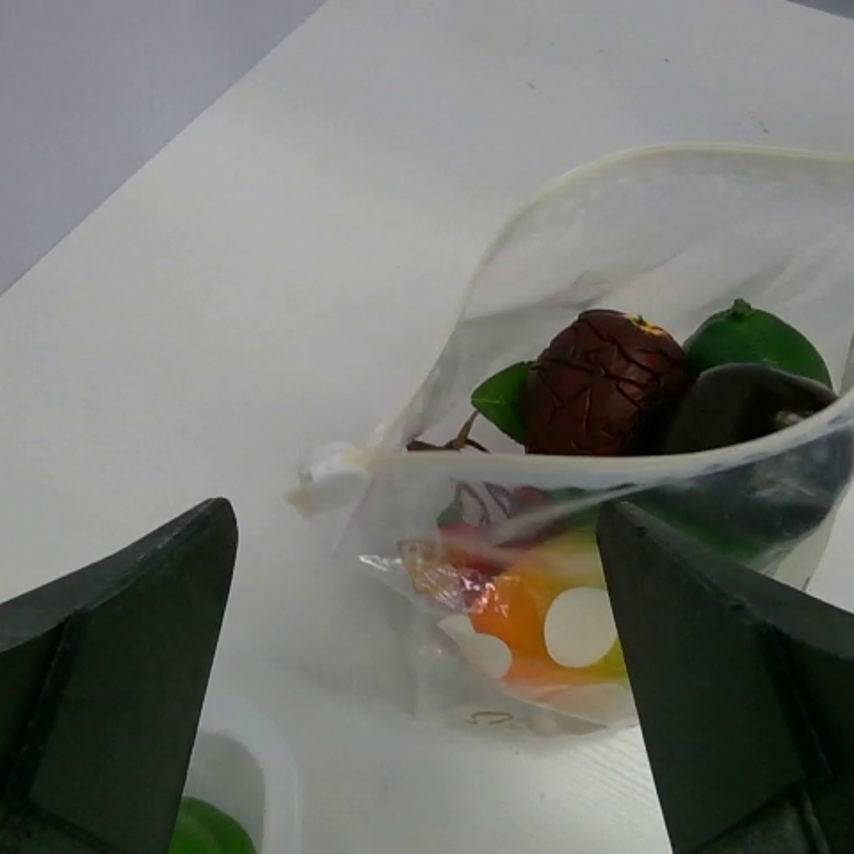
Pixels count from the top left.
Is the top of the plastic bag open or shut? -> The top of the bag is open.
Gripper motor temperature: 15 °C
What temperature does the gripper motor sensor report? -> The gripper motor is reported at 15 °C.
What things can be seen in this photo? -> A clear plastic bag holding fruit-like and other colourful items, a white container with something green in it, a white surface and two dark gripper fingers.
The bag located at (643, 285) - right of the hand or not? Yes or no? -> Yes
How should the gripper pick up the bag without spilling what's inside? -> Grip the rim gently, keep it upright.
